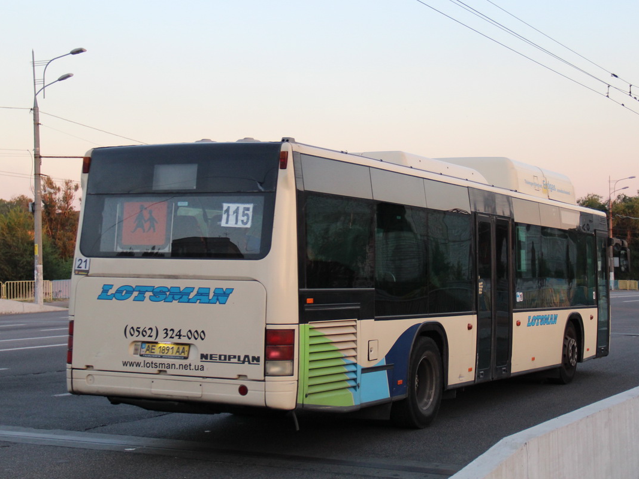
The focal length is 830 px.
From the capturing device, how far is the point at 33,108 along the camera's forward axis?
1379 inches

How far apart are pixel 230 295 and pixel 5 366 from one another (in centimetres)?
823

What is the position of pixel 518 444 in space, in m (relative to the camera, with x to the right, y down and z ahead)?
(1.05, 1.08, 4.35)

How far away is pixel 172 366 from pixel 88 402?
12.7ft

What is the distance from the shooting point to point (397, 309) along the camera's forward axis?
8.30 m

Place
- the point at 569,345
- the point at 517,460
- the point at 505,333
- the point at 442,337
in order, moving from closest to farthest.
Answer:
the point at 517,460 → the point at 442,337 → the point at 505,333 → the point at 569,345

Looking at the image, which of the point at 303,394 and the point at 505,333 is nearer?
the point at 303,394

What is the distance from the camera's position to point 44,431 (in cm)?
830

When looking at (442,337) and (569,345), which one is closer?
(442,337)

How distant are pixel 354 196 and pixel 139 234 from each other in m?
2.02

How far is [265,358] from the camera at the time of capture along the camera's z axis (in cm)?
674

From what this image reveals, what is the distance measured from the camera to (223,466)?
693 cm

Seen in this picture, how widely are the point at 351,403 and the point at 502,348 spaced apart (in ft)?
12.9

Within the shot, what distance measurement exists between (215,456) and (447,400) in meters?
4.51

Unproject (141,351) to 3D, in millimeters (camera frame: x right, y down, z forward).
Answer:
(-1547, 968, 7203)

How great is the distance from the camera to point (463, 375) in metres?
9.68

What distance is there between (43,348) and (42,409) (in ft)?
24.1

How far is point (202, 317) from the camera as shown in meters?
7.02

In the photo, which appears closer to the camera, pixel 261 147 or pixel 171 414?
pixel 261 147

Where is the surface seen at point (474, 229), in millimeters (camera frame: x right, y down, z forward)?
(1907, -122, 10204)

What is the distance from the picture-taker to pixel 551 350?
1235cm

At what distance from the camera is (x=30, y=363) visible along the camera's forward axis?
14.1 m

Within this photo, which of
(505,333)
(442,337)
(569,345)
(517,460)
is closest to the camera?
(517,460)
